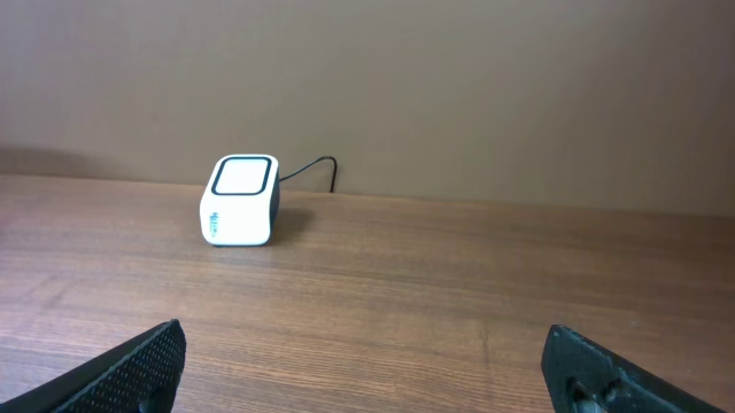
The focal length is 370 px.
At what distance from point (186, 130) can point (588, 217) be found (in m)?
0.67

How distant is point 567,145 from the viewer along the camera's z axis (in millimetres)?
562

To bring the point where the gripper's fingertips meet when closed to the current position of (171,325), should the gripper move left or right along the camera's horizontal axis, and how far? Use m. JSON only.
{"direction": "left", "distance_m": 0.047}

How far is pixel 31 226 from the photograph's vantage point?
532 millimetres

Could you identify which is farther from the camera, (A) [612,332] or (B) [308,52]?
(B) [308,52]

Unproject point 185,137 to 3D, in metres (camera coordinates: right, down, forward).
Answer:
(-0.310, -0.119, 0.645)

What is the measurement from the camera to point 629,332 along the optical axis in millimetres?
353

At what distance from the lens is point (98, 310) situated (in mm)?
375

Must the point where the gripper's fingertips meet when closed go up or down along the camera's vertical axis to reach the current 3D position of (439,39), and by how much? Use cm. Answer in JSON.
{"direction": "up", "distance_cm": 26.9}

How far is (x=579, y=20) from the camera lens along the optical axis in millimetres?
488

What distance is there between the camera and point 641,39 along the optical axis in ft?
1.60

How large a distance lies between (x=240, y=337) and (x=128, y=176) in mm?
516

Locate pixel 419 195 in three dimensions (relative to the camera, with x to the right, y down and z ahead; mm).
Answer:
(95, -16, 633)

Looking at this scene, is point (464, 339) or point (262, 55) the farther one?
point (262, 55)

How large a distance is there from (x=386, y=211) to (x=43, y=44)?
0.62 m

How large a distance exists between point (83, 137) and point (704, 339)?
92.8 centimetres

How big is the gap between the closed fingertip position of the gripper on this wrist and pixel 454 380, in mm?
245

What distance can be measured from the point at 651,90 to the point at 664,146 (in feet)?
0.30

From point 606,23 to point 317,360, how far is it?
54.4cm

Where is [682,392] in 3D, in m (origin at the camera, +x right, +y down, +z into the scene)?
(0.053, 0.031, 0.062)

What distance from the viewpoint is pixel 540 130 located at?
0.56m

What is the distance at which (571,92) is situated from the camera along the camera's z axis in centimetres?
52.9

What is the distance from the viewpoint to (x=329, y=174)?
0.64 m

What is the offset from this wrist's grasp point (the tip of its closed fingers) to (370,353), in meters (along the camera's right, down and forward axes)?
(0.006, 0.096, 0.233)

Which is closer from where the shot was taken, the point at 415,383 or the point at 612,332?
the point at 415,383

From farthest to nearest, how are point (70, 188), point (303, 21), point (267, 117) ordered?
point (70, 188) > point (267, 117) > point (303, 21)

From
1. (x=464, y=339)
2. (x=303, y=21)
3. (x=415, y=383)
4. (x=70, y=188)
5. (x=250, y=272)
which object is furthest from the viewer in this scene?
(x=70, y=188)
